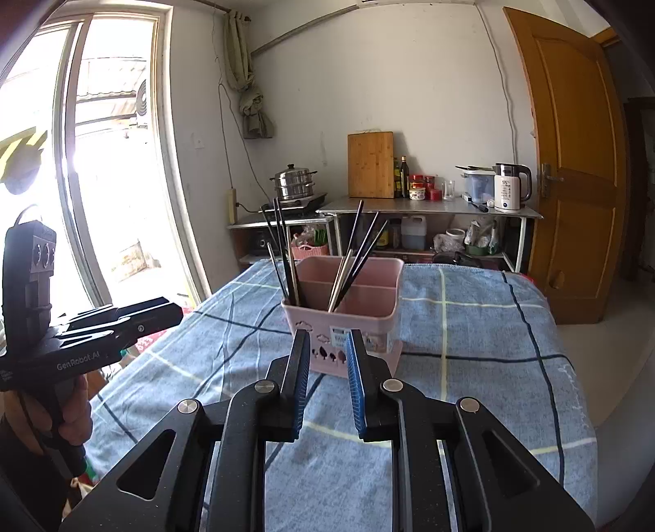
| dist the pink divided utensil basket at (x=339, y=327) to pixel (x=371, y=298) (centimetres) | 5.4 |
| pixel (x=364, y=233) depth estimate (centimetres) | 157.9 |
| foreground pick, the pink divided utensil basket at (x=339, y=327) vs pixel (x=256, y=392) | pixel (x=256, y=392) |
